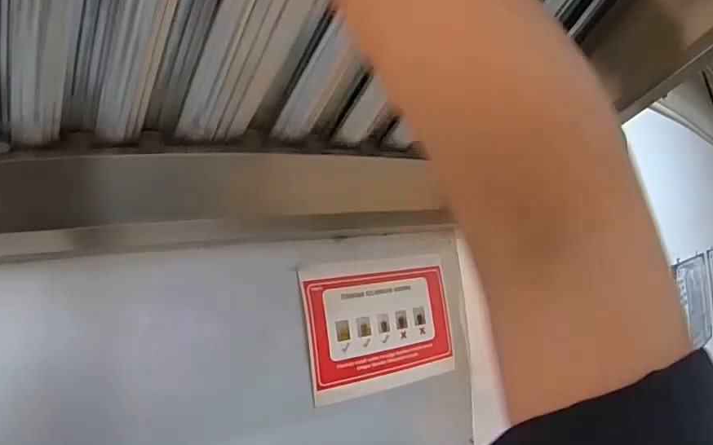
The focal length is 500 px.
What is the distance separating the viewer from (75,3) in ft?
1.20

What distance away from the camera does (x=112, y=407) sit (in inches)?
22.96

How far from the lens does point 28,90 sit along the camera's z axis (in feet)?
1.31

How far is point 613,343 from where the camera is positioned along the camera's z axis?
0.13 meters

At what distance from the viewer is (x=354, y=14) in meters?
0.18

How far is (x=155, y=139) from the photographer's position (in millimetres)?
569

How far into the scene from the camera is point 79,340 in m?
0.56
